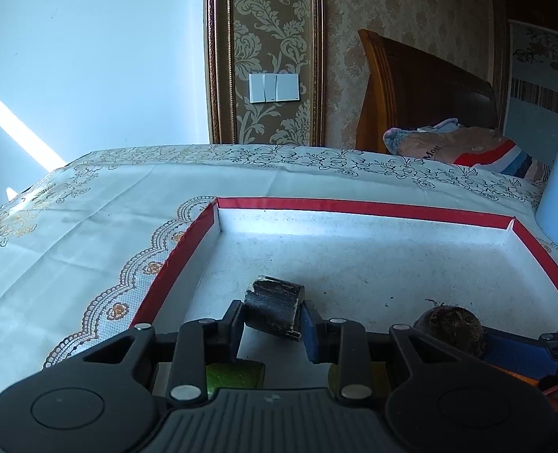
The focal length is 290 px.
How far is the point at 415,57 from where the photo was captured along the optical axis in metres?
1.102

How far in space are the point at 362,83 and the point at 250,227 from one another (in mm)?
1074

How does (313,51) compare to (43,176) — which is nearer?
(43,176)

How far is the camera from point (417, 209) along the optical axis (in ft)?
0.828

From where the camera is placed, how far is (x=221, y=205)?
0.838ft

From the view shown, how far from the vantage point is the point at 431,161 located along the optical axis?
0.505 m

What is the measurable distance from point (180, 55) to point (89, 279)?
69.2cm

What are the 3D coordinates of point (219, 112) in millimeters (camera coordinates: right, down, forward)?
(-164, -321, 758)

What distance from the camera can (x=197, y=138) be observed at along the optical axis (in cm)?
79.7

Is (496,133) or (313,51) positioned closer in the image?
(313,51)

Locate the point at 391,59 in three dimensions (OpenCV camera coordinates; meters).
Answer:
(0.466, -0.692, 0.992)

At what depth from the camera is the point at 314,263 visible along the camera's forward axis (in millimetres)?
233

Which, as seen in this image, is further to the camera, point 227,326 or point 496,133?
point 496,133

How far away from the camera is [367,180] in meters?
0.398

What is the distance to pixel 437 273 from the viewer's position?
21.7 cm

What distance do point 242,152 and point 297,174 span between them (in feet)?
0.500

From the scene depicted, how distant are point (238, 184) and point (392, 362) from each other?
323mm

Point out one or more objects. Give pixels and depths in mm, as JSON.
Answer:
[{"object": "red-rimmed white tray", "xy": [353, 206], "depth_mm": 256}, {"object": "green fruit", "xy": [234, 375], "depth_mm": 114}, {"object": "patterned tablecloth", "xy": [81, 232], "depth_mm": 276}]
